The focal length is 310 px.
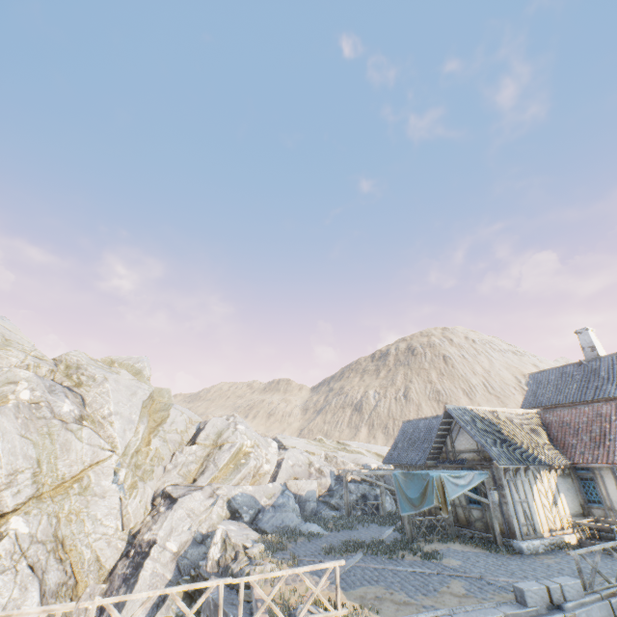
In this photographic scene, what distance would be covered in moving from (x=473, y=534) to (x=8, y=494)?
22.8 m

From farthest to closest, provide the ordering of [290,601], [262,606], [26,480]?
1. [26,480]
2. [290,601]
3. [262,606]

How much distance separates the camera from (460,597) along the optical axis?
9.36 metres

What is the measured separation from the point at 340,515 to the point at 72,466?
667 inches

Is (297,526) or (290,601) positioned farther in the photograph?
(297,526)

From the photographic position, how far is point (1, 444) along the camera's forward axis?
15.6 metres

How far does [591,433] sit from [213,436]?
81.8 ft

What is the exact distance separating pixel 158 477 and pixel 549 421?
2575 cm

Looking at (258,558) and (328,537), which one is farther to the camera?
(328,537)

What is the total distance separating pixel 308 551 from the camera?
1406 centimetres

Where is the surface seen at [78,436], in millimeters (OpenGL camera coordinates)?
(-13986, -7770, -18766)

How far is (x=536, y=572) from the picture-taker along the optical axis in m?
11.2

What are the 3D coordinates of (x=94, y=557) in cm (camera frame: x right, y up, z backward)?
(-1113, -1299, -1608)

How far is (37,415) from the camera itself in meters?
17.9

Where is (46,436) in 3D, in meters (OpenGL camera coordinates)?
(-14.98, -7.31, -17.66)

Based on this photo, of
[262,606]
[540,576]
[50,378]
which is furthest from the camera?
[50,378]

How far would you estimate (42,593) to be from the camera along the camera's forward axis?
13930mm

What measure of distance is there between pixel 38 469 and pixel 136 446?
5672 millimetres

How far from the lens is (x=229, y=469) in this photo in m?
22.5

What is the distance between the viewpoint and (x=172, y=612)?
13031mm

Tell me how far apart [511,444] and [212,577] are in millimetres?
15756

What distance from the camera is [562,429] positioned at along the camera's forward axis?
18.0 metres
